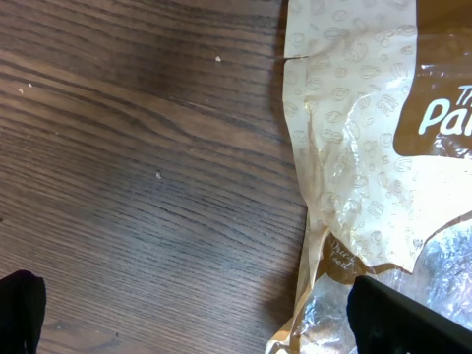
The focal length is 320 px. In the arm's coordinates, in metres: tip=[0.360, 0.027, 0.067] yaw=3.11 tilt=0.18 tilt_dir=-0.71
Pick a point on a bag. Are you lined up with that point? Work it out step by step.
Bag: pixel (395, 68)
Where the gripper would land: (210, 195)
Offset right in the picture ≈ 0.065 m
Offset up in the picture ≈ 0.063 m
Picture right, in the arm's axes = (cos(yaw), sin(yaw)) = (cos(3.11), sin(3.11)) = (-1.000, 0.032)
Picture up, in the arm's axes = (-sin(yaw), cos(yaw)) = (-0.032, -1.000)
Move = offset right × picture right + offset up × picture up = 0.065 × (-1.000, 0.032) + 0.063 × (-0.032, -1.000) = (-0.067, -0.061) m
Target = tip + move = (0.360, 0.027) + (-0.067, -0.061) = (0.293, -0.034) m
Distance to move = √((-0.067)² + (-0.061)²) = 0.091 m
Lined up (within 0.02 m)? 0.091 ≥ 0.02, so no
